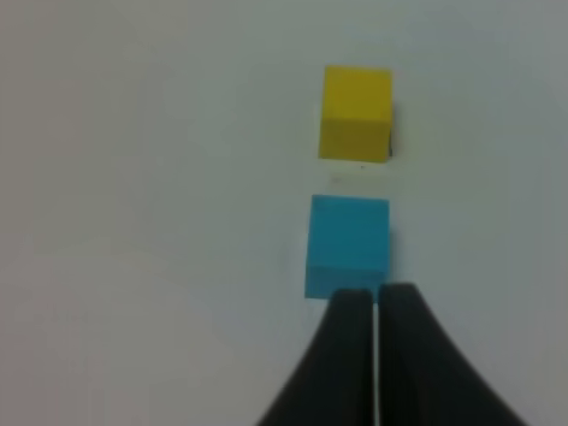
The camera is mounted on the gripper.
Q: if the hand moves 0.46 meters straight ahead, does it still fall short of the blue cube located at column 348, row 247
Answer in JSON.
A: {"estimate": false}
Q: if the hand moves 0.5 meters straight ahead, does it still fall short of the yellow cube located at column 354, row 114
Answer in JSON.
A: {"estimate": false}
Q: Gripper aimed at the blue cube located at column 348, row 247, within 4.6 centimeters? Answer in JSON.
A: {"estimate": false}
